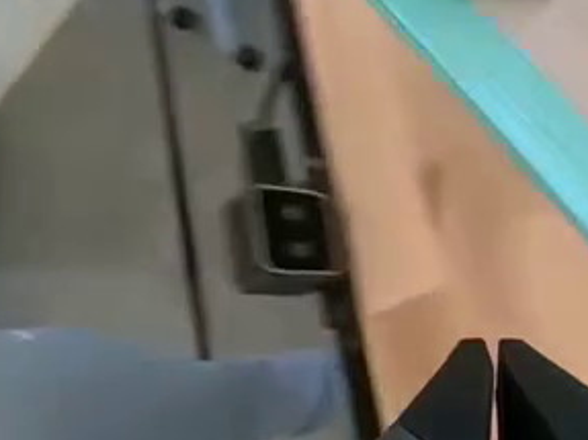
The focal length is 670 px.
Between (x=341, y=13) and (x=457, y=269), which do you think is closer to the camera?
(x=457, y=269)

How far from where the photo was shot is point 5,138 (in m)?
3.16

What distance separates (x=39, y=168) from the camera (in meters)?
2.85

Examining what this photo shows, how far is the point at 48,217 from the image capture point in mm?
2745

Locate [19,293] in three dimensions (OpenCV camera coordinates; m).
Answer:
(-1.064, 0.300, 2.901)

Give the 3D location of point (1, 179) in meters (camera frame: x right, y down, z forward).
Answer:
(-1.221, -0.168, 3.166)

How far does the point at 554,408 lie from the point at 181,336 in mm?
1954

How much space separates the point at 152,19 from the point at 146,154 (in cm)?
43.0

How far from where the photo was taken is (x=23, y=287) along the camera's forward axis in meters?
2.88

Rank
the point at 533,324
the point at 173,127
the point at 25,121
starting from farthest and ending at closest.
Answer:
1. the point at 25,121
2. the point at 173,127
3. the point at 533,324

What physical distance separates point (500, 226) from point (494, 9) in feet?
0.30

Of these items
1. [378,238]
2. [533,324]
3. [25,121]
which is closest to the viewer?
[533,324]

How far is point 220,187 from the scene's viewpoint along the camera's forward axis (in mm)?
1883

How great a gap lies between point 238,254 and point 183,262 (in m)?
1.71

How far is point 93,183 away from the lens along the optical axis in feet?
8.14

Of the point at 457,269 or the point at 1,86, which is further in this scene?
the point at 1,86

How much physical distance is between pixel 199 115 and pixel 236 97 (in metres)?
0.17

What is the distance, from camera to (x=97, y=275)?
7.882 ft

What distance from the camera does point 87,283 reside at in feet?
8.04

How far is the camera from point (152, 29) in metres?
2.25

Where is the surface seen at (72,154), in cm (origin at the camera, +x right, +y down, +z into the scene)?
(-77.5, -23.2, 262.9)

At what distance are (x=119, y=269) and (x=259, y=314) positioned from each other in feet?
2.44

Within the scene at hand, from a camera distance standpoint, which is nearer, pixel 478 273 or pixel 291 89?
pixel 478 273
